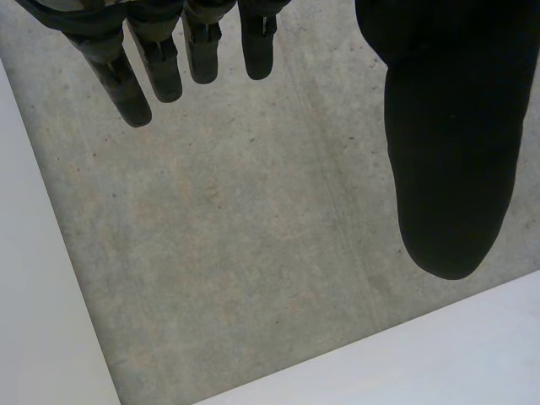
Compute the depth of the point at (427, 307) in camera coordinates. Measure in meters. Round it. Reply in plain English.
About 0.74m.
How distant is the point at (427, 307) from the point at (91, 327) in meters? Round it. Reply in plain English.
They're about 0.72m apart.
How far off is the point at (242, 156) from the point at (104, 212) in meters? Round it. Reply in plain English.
0.31m
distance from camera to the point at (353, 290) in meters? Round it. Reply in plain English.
0.73m.
